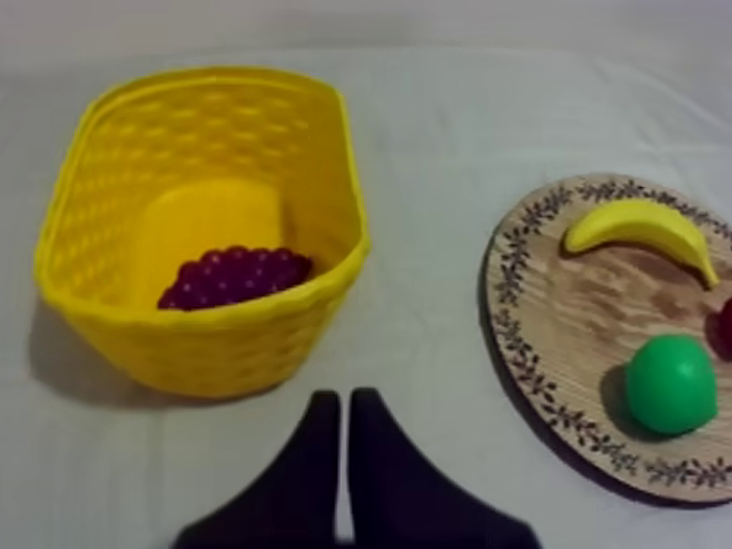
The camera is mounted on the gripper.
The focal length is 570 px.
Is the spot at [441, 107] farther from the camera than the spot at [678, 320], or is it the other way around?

the spot at [441, 107]

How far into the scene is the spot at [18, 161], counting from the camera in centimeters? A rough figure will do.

49 cm

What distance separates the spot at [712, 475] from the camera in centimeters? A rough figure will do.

33 cm

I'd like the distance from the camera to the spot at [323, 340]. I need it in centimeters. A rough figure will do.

40 cm

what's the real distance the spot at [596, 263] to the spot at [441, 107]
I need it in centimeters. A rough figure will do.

24 cm

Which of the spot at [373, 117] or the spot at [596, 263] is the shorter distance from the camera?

the spot at [596, 263]

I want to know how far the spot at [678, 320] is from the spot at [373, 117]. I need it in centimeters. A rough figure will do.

35 cm

